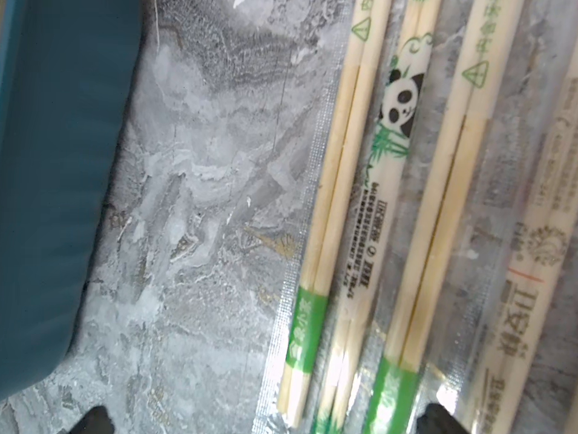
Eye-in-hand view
From where the picture was taken, the box wall seen at (63, 155) is about 16.5 centimetres away.
Pixel (262, 167) has a depth from the camera of 15.8 centimetres.
From where the picture was taken, pixel (450, 43) is about 12.2 centimetres away.
The range from the camera to pixel (75, 313) is 20.8 centimetres.
Relative to the camera, pixel (475, 105) sits at a depth of 11.7 centimetres.
The estimated distance from pixel (262, 167) to the box wall seen at (63, 155) is 8.4 centimetres.
The z-distance from the camera to pixel (44, 304) is 18.3 centimetres.
